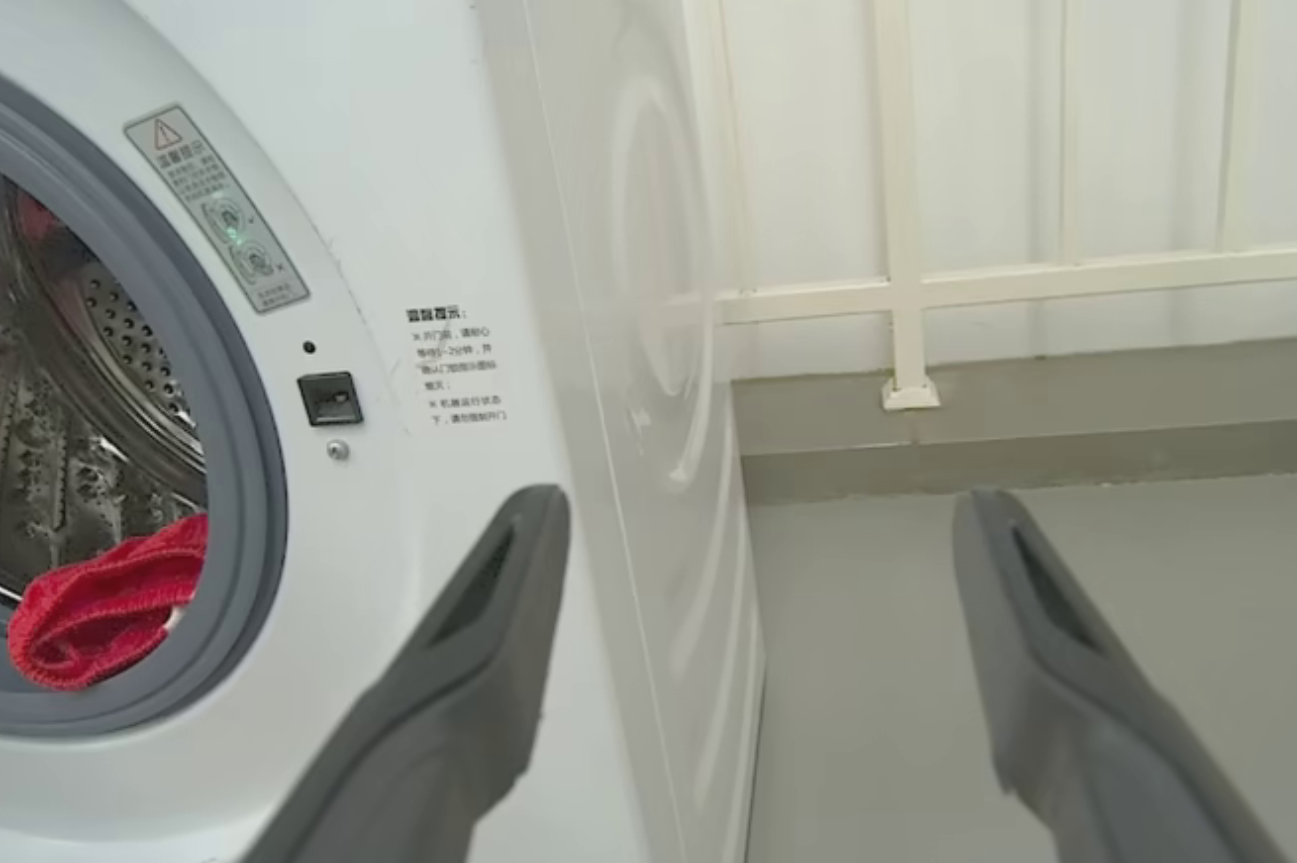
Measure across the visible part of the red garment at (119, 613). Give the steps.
Actual span ≈ 5.4 cm
Opposite edges: (96, 557), (139, 662)
Apparent span = √((139 - 96)² + (662 - 557)²) = 113 px
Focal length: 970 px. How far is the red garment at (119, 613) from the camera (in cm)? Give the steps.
Distance from the camera = focal length × actual span / apparent span = 970 × 5.4 / 113 = 46.4 cm
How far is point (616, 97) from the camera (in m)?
0.462
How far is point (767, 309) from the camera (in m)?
1.139
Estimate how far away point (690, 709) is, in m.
0.531
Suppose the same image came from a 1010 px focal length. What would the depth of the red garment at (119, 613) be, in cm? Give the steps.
Distance from the camera = focal length × actual span / apparent span = 1010 × 5.4 / 113 = 48.3 cm
